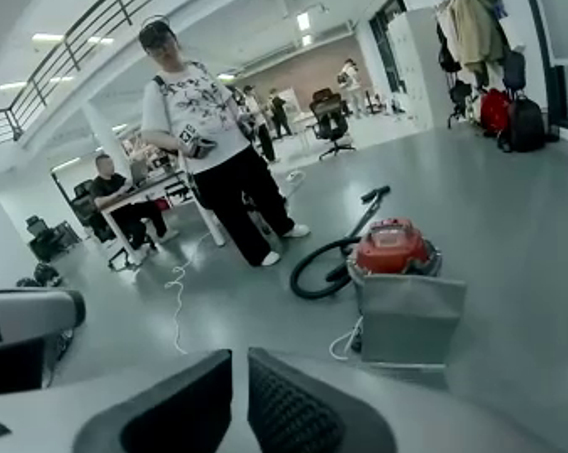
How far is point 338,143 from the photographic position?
4.792 meters

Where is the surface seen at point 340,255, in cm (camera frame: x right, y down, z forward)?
(34.1, 17.6, 153.6)

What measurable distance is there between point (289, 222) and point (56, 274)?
364.8 cm

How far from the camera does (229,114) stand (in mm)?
1445

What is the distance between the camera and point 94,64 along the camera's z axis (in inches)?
112.05

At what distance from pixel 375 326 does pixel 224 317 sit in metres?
0.898

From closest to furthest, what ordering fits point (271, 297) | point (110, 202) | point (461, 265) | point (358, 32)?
1. point (461, 265)
2. point (271, 297)
3. point (110, 202)
4. point (358, 32)

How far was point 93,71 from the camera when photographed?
2.902m

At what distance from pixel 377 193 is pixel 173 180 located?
1640mm

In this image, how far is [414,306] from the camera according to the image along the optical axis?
0.669 metres

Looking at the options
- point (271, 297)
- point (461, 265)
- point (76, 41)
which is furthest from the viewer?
point (76, 41)

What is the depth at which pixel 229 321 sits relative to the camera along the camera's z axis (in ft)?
4.386

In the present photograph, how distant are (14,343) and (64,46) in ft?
18.209

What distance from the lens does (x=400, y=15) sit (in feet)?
9.276

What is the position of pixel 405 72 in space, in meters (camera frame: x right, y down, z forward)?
(2.007, -2.410, 3.604)

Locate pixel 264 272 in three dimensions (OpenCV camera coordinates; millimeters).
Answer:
(-122, 304, 1645)

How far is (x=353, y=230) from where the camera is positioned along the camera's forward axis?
5.645ft

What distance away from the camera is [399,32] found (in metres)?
3.153

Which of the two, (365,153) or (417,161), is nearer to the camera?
(417,161)

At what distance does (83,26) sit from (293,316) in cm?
508.5

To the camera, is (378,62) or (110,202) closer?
(110,202)

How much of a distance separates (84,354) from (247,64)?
734.3 centimetres
